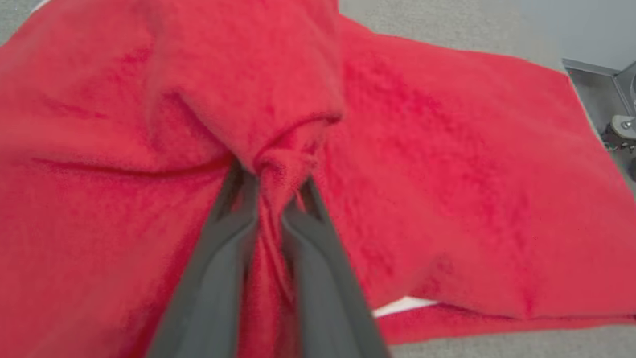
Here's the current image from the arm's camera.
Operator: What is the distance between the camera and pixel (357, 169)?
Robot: Approximately 155 mm
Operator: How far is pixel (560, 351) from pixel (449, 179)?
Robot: Approximately 86 mm
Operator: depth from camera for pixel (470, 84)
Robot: Approximately 200 mm
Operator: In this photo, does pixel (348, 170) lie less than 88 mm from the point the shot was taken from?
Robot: Nope
